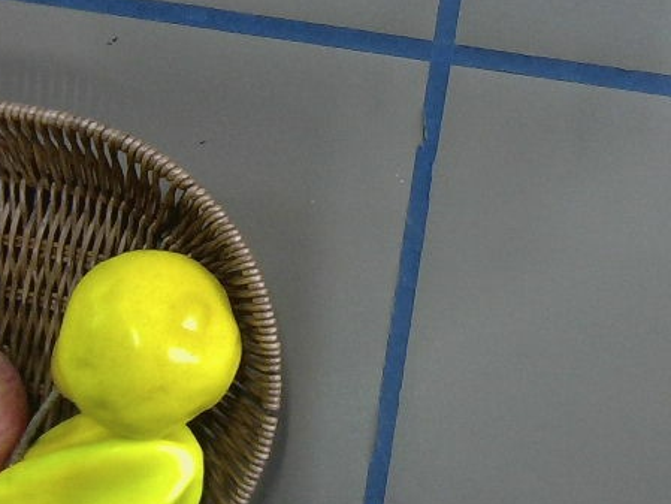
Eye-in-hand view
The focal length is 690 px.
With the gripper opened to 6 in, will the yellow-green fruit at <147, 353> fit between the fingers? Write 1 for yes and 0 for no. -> 1
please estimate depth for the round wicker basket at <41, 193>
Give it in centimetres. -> 32.9 cm
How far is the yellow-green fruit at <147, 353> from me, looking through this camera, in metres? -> 0.263 m
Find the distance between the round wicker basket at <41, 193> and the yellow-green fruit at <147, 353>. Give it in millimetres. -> 118 mm
